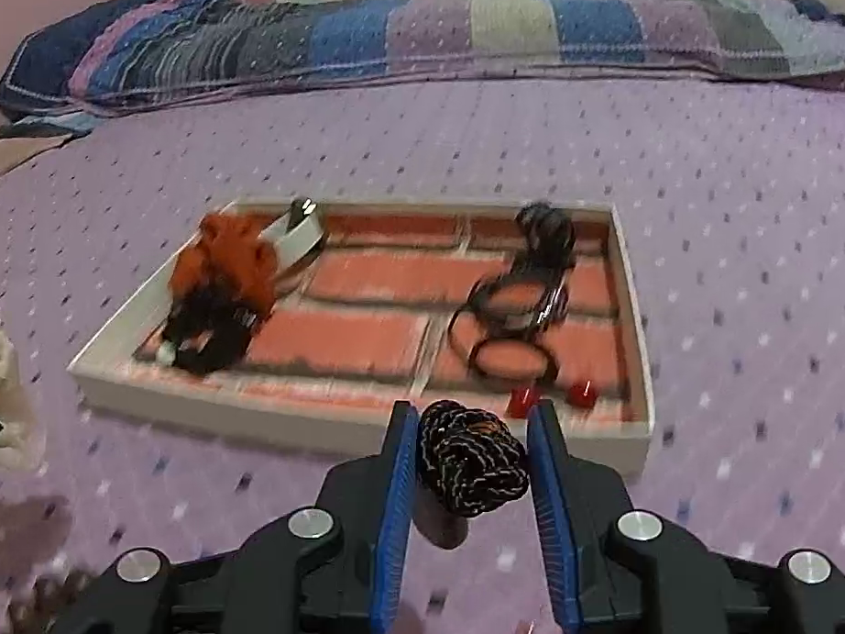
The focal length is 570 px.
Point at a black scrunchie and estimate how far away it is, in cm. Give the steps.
Position in the image: (474, 462)
Opposite edges: (443, 400), (493, 508)
Size in pixels = √((493 - 443)² + (508 - 400)²) = 119 px
Physical size ≈ 2.5 cm
Distance from the camera = focal length × physical size / size in pixels = 570 × 2.5 / 119 = 12.0 cm
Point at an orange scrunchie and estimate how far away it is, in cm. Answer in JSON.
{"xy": [229, 255], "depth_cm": 35.1}
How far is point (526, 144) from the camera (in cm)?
65.4
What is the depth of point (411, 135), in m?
0.710
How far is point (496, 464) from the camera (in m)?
0.110
